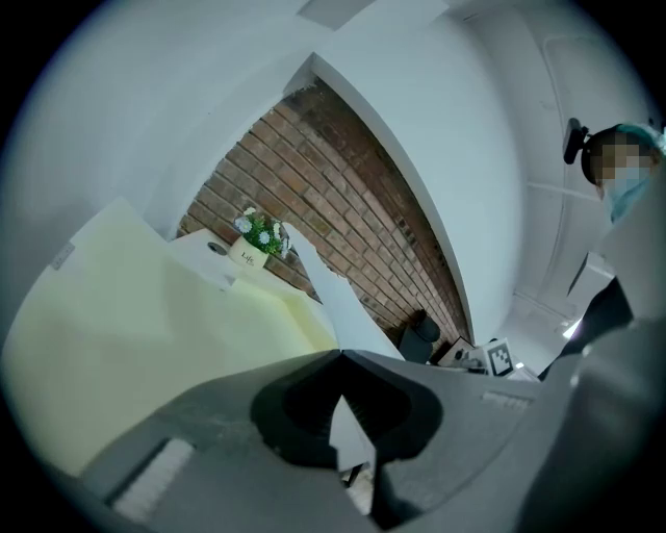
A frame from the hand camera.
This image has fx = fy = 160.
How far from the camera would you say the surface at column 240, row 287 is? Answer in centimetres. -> approximately 35.4 cm
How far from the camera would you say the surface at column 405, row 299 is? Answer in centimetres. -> approximately 94.0 cm
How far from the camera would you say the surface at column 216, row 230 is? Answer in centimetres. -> approximately 47.3 cm
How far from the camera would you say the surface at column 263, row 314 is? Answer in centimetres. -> approximately 35.2 cm
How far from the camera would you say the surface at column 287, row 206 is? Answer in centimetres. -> approximately 53.3 cm
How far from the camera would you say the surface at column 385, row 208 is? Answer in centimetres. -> approximately 66.7 cm
